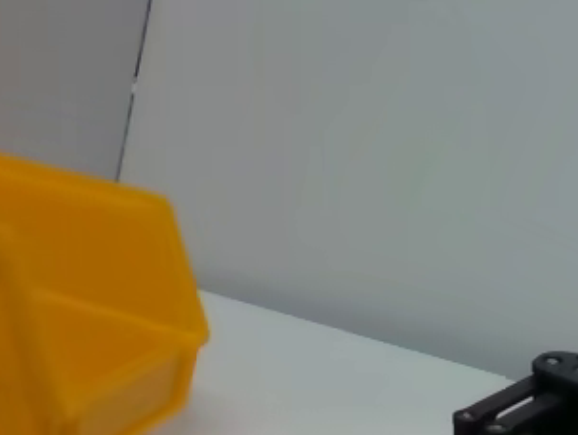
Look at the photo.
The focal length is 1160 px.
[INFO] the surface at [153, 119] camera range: 906 millimeters
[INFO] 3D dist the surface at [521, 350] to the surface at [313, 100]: 239 millimeters
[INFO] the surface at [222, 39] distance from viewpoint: 884 millimeters
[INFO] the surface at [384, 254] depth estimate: 863 millimeters
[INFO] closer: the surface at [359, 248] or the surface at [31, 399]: the surface at [31, 399]
